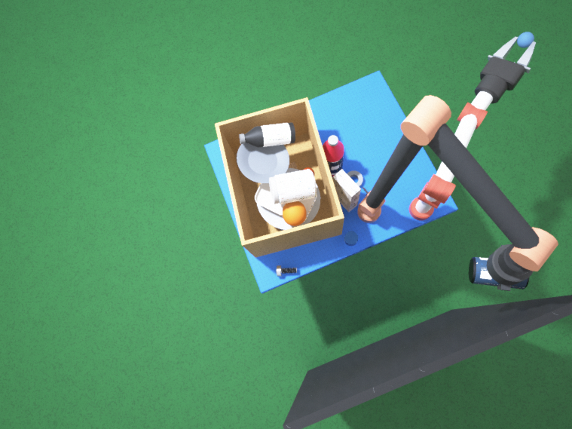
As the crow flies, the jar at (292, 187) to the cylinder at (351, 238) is 0.9 feet.
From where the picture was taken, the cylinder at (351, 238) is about 4.3 feet away.
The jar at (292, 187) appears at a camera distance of 3.9 feet.
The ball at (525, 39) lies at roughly 3.8 feet from the camera.
